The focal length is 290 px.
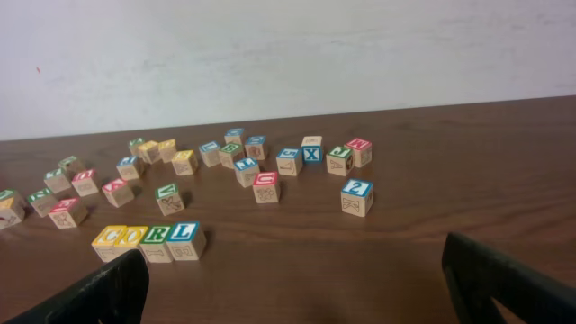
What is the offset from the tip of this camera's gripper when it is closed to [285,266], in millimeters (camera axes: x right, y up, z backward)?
(1, -74, -205)

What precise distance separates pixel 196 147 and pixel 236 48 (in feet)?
0.688

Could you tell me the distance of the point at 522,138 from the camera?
0.432 metres

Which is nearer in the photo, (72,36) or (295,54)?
(295,54)

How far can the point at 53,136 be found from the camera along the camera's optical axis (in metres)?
0.763

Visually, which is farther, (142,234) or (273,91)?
(273,91)

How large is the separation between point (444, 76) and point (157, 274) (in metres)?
0.564

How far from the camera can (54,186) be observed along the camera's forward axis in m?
0.493

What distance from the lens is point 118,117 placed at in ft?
2.300

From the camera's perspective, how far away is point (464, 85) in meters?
0.543

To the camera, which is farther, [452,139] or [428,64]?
[428,64]

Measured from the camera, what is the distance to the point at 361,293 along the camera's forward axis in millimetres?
261

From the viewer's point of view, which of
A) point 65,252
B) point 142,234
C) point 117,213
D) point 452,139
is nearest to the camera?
point 142,234

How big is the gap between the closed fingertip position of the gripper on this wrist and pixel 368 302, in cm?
19.6

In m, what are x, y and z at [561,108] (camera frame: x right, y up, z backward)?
(0.468, 0.089, -0.491)

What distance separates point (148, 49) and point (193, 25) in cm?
12.0

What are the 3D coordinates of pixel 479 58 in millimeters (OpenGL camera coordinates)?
(347, 182, -516)

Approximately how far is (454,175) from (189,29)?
529 millimetres

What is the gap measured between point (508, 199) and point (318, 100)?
14.60 inches

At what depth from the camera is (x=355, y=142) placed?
433 millimetres

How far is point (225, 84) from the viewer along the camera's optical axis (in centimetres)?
61.5

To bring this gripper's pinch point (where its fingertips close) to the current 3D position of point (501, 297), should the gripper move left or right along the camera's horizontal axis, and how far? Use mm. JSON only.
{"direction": "right", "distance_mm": 52}

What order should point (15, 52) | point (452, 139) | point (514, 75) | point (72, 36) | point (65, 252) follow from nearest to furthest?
point (65, 252) < point (452, 139) < point (514, 75) < point (72, 36) < point (15, 52)

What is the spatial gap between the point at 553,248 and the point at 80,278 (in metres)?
0.488

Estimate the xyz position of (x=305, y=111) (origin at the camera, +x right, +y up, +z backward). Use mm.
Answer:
(43, 105, -619)

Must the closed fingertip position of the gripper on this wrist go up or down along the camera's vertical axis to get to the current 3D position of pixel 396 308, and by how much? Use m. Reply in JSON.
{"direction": "down", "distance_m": 0.090}

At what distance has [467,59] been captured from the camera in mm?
520
